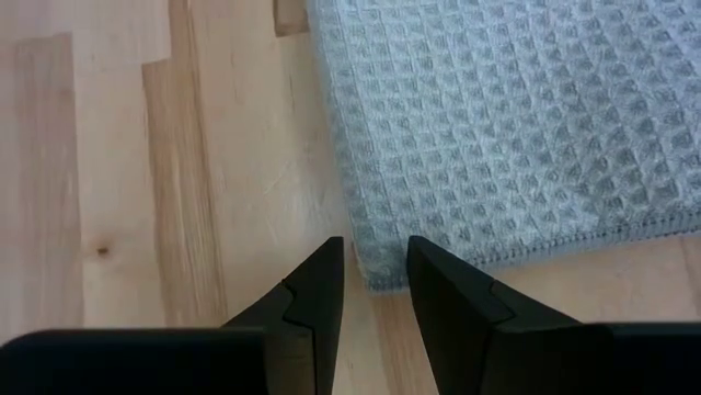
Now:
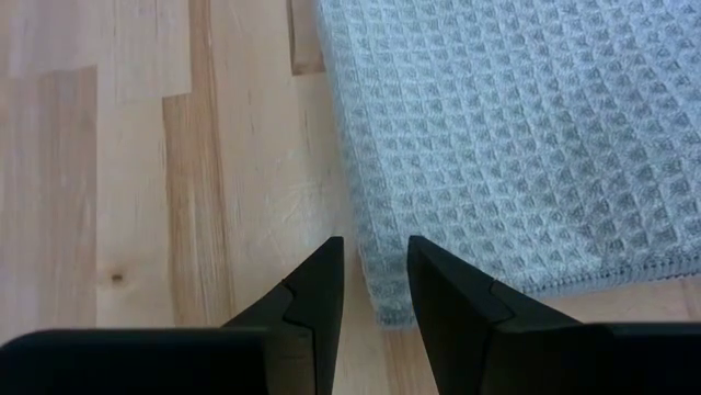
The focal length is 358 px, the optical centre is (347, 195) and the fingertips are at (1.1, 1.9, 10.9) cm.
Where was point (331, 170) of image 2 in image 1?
[318, 134]
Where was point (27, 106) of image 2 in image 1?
[2, 76]
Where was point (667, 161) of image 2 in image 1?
[669, 113]
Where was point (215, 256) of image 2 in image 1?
[201, 227]
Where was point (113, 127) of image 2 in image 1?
[92, 96]
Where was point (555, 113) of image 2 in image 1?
[552, 68]
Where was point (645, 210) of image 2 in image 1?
[645, 165]
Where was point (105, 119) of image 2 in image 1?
[83, 87]
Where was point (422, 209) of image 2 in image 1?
[412, 172]
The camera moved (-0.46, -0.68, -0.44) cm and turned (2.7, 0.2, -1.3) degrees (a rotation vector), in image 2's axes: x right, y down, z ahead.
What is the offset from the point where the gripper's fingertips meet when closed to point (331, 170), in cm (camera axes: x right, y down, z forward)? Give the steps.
Match in image 1: (318, 134)
Lens distortion: small
Corrected for the turn = (318, 134) rotated by (-2.7, -0.2, 1.3) degrees = (318, 151)
Shift in y = 151 - 170 = -19 px
Pixels from centre = 151 - 195 = -44 px
Depth = (focal length × move down - pixels from centre × move ahead) / shift = (358 × (-0.68) - (-44) × (-0.44)) / (-19) = (-243.44 - 19.36) / (-19) = -262.8 / (-19) = 13.8 cm
Right of the camera = (x - centre x) × depth / focal length = (331 - 347) × 13.8 / 358 = -0.6 cm
Down from the camera = (y - centre y) × depth / focal length = (170 - 195) × 13.8 / 358 = -1.0 cm
Offset = (right, down, depth) - fingertips = (-0.6, -1.0, 13.8) - (1.1, 1.9, 10.9) = (-1.7, -2.9, 2.9) cm
Between the fingers? no
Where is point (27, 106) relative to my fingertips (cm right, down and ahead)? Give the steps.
Match in image 1: (2, 76)
Lens distortion: small
Corrected for the turn = (2, 76) rotated by (-2.7, -0.2, 1.3) degrees = (7, 86)
Shift in x = 7 - 27 = -20 px
Pixels from centre = 7 - 347 = -340 px
Depth = (focal length × move right - pixels from centre × move ahead) / shift = (358 × (-0.46) - (-340) × (-0.44)) / (-20) = (-164.68 - 149.6) / (-20) = -314.28 / (-20) = 15.7 cm
Right of the camera ≈ -14.2 cm
Down from the camera ≈ -3.9 cm
Offset = (right, down, depth) - fingertips = (-14.2, -3.9, 15.7) - (1.1, 1.9, 10.9) = (-15.3, -5.8, 4.8) cm
Between the fingers? no
